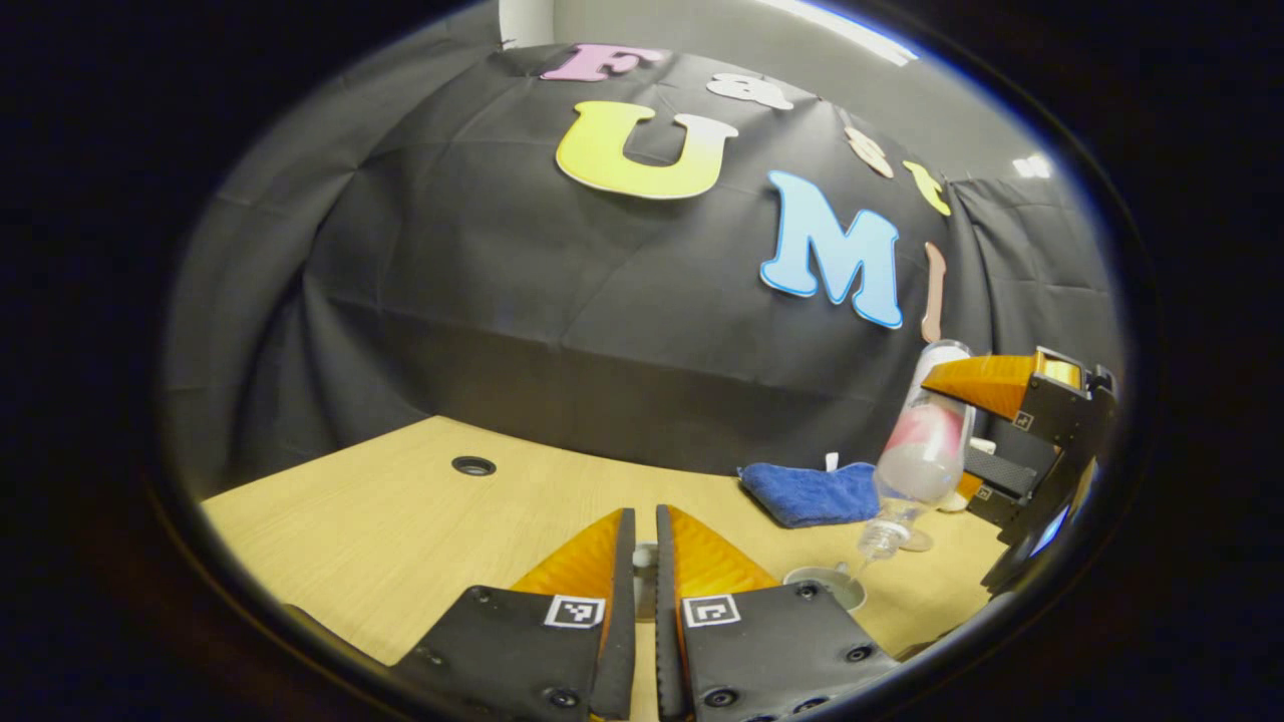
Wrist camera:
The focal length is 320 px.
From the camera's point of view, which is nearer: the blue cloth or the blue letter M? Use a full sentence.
Of the blue cloth and the blue letter M, nearest the camera position is the blue cloth.
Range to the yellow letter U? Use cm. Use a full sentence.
Along the camera's viewing axis, the yellow letter U is 46.8 cm out.
